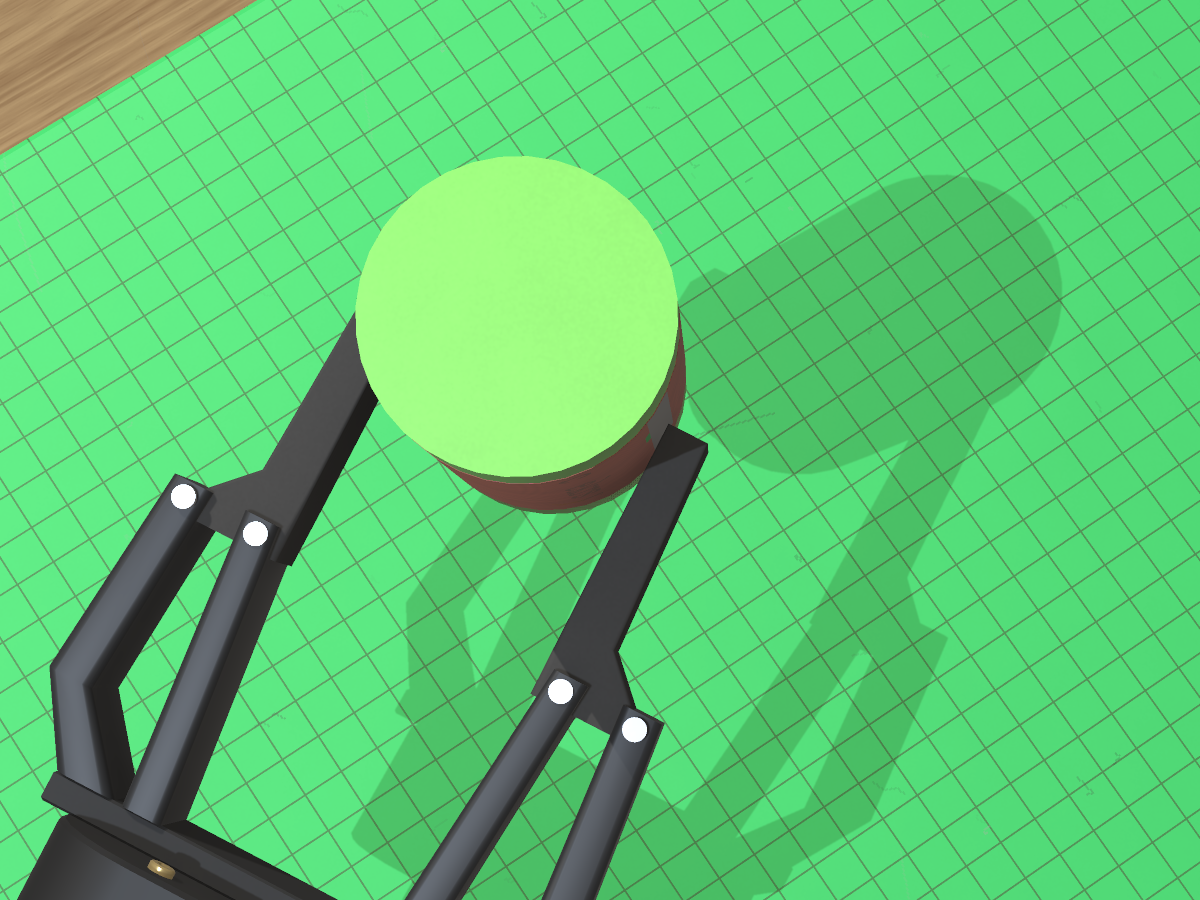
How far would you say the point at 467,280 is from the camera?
448mm

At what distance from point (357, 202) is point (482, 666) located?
0.430 ft

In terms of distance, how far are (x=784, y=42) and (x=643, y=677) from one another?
0.18 m

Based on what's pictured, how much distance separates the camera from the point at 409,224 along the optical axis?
44.9cm

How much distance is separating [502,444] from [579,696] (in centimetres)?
7.0

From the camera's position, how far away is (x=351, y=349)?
0.51 metres

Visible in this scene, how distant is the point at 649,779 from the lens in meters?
0.71

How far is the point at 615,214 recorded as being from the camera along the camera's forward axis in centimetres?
44.8

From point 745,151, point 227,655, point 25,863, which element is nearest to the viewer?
point 227,655

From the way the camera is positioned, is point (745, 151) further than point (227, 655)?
Yes

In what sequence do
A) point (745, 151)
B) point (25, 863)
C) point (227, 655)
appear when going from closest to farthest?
point (227, 655) → point (25, 863) → point (745, 151)

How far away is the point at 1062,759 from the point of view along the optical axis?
2.352 feet

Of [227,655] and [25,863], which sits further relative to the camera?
[25,863]

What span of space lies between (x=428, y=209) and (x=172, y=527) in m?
0.09

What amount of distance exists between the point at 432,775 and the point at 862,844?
0.11 metres

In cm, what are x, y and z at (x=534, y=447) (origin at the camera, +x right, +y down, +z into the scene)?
(-1.1, 0.0, 44.5)

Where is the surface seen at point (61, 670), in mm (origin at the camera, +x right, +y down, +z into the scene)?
(-98, 40, 503)

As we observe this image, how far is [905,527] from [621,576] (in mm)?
240

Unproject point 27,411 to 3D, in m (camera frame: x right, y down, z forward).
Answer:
(-0.151, -0.010, 0.729)

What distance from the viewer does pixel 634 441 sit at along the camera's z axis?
0.47 metres

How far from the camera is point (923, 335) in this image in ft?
2.43

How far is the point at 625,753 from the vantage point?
19.58 inches
